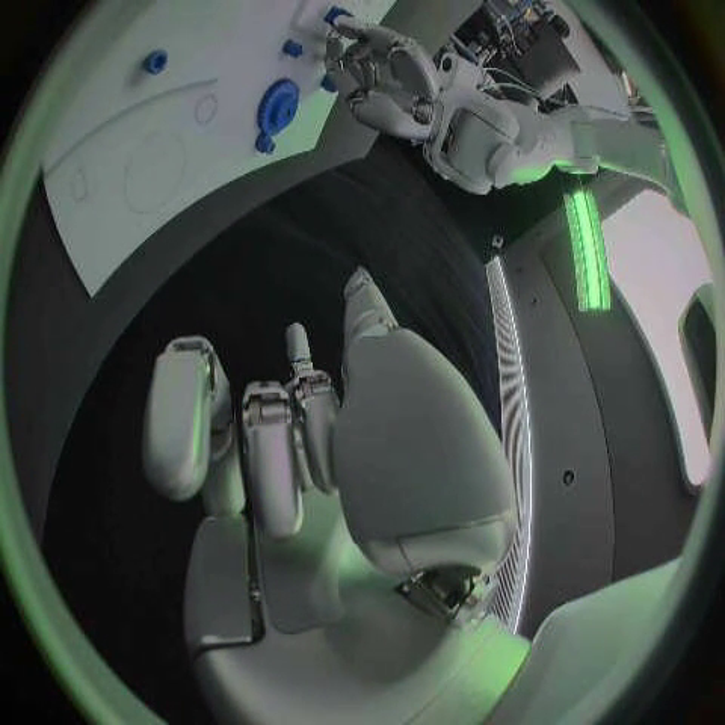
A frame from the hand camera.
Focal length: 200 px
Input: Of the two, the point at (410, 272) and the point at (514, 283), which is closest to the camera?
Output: The point at (410, 272)
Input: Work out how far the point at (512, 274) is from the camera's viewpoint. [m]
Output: 1.790 metres
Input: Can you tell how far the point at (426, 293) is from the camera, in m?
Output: 1.183 metres
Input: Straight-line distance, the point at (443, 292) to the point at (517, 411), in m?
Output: 0.871 metres
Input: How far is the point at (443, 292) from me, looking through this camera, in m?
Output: 1.298 metres
